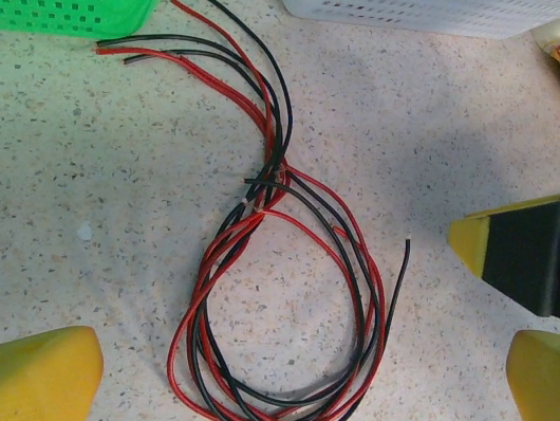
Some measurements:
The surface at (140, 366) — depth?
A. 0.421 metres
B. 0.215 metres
B
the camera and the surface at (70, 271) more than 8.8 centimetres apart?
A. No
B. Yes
B
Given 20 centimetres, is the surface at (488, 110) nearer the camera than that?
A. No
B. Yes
A
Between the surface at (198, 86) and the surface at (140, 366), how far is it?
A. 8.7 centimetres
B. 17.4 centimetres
B
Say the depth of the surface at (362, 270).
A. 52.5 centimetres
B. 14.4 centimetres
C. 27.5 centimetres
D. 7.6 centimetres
C
